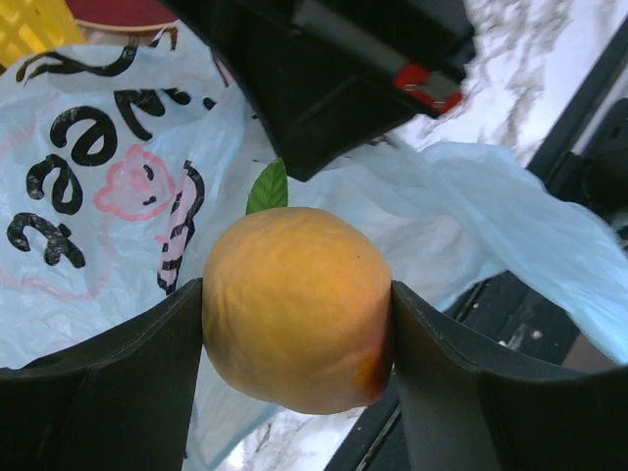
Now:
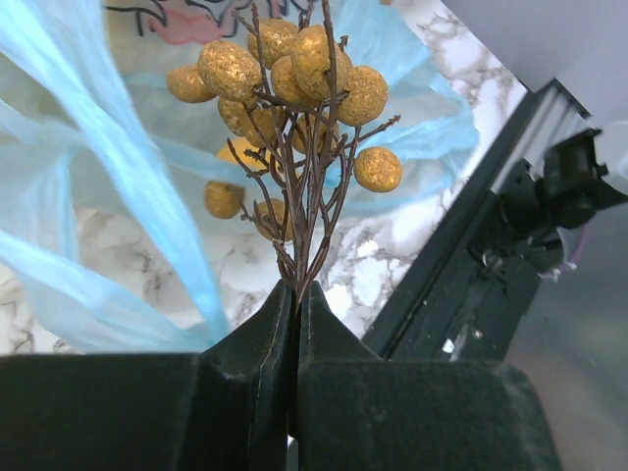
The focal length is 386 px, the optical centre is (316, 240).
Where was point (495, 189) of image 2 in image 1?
[577, 151]
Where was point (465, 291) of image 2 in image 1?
[525, 287]
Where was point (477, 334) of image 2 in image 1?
[535, 334]
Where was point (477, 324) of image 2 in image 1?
[536, 324]
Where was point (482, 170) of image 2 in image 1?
[563, 125]
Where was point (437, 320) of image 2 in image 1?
[488, 323]
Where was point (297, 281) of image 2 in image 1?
moved
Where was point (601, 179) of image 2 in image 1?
out of view
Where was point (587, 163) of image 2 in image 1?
out of view
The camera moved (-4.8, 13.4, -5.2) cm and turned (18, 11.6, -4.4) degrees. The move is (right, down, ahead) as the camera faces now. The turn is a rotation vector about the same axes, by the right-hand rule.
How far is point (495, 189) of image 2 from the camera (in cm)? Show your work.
In image 1: (577, 151)
Lens distortion: small
Corrected for the turn = (577, 151) rotated by (-18, -11.6, 4.4) degrees = (474, 292)
Parallax in y = 292 - 189 = 103 px
Pixels from centre = 292 - 240 = 52 px
Depth = (focal length * move down - pixels from centre * move ahead) / parallax = (386 * 13.4 - 52 * (-5.2)) / 103 = (5172.4 - (-270.4)) / 103 = 5442.8 / 103 = 52.8 cm
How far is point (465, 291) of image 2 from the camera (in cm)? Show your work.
In image 1: (525, 287)
Lens distortion: small
Corrected for the turn = (525, 287) rotated by (-18, -11.6, 4.4) degrees = (438, 423)
Parallax in y = 423 - 291 = 132 px
Pixels from centre = 423 - 240 = 183 px
Depth = (focal length * move down - pixels from centre * move ahead) / parallax = (386 * 13.4 - 183 * (-5.2)) / 132 = (5172.4 - (-951.6)) / 132 = 6124 / 132 = 46.4 cm
